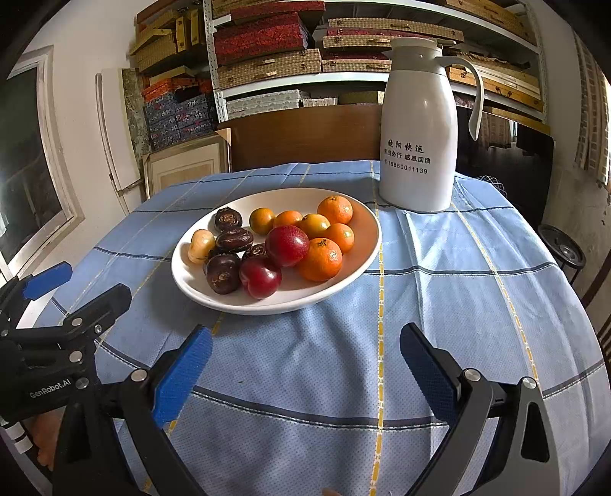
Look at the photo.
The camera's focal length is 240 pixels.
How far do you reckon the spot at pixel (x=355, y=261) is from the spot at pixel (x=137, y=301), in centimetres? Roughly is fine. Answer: roughly 28cm
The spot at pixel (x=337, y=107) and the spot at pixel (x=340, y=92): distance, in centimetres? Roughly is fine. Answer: Just about 15cm.
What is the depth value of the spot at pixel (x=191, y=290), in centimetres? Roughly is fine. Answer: The spot at pixel (x=191, y=290) sits about 22cm away.
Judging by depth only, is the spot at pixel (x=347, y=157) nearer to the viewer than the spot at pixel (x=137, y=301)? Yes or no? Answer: no
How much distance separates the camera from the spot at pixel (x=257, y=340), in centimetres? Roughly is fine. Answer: Roughly 20cm from the viewpoint.
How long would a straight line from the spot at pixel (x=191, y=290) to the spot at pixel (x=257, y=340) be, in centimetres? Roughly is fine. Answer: Just about 9cm.
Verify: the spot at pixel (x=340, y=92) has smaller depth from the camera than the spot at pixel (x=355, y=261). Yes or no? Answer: no
